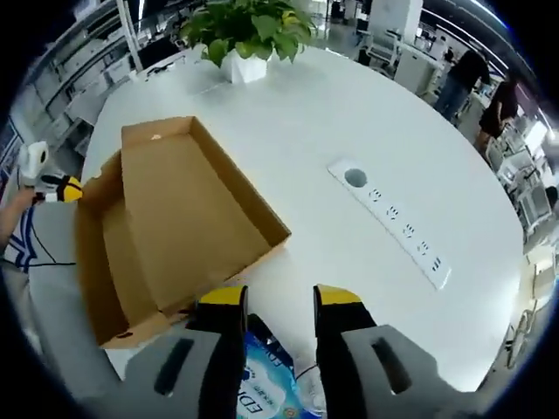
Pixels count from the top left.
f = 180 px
Quick one: depth of pixel (202, 269)?
That's 6.9 inches.
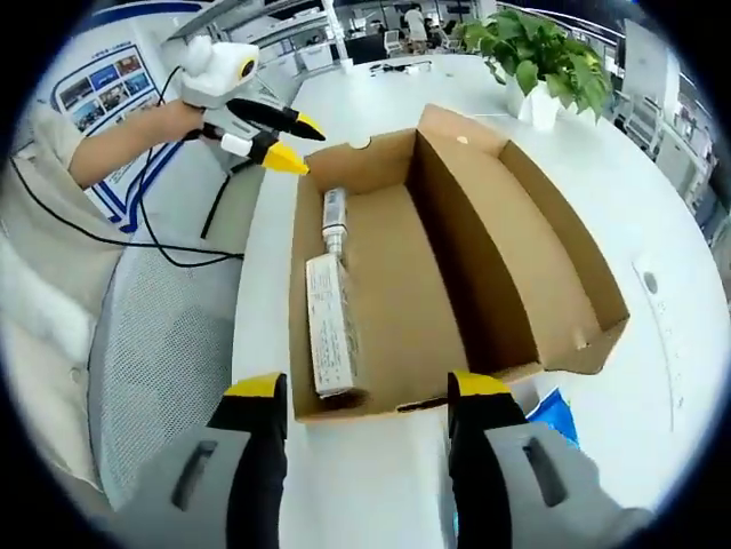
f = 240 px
Quick one: depth of pixel (435, 289)?
That's 9.5 inches.
